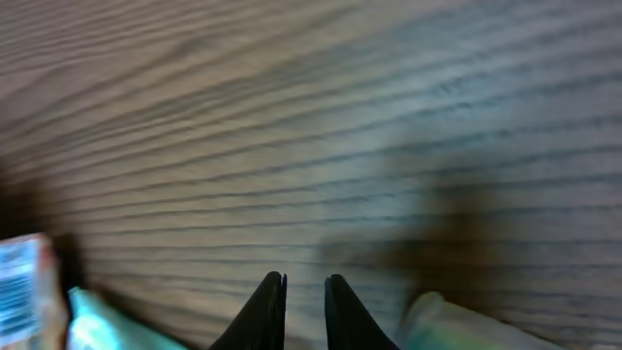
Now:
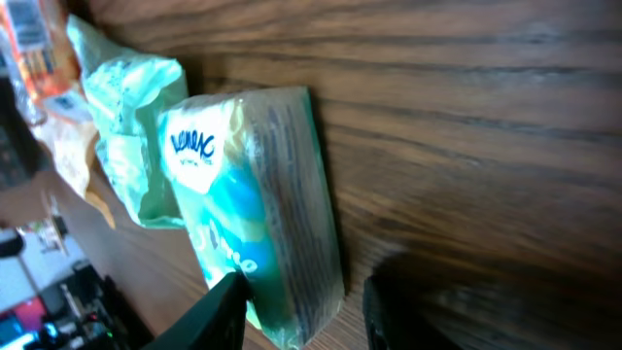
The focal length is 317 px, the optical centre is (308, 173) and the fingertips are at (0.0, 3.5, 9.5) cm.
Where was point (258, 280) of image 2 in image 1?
out of view
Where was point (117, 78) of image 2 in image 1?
out of view
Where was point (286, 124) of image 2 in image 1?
out of view
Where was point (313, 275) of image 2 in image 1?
out of view
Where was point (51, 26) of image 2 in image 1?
[44, 303]
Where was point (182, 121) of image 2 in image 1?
out of view
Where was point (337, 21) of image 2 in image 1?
out of view
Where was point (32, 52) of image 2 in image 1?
[16, 343]
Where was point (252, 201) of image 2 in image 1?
out of view
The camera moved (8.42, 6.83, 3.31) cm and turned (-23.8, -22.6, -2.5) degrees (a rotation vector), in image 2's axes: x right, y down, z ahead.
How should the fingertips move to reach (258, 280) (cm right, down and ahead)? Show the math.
Same point in image 1: out of view, so can't triangulate
Estimated depth ~ 8.4 cm
Right of the camera = (x - centre x) * depth / focal length = (258 - 308) * 8.4 / 317 = -1.3 cm
Down from the camera = (y - centre y) * depth / focal length = (280 - 173) * 8.4 / 317 = 2.8 cm
From the fingertips = (right, down, depth) - fingertips = (-1.3, 2.8, 8.4) - (0.0, 3.5, 9.5) = (-1.3, -0.7, -1.1) cm
Between the fingers? yes
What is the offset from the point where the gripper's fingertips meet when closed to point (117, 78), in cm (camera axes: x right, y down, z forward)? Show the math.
Same point in image 1: out of view, so can't triangulate
Estimated depth ~ 11.1 cm
Right of the camera = (x - centre x) * depth / focal length = (117 - 308) * 11.1 / 317 = -6.7 cm
Down from the camera = (y - centre y) * depth / focal length = (78 - 173) * 11.1 / 317 = -3.3 cm
From the fingertips = (right, down, depth) - fingertips = (-6.7, -3.3, 11.1) - (0.0, 3.5, 9.5) = (-6.7, -6.8, 1.6) cm
Between the fingers? no
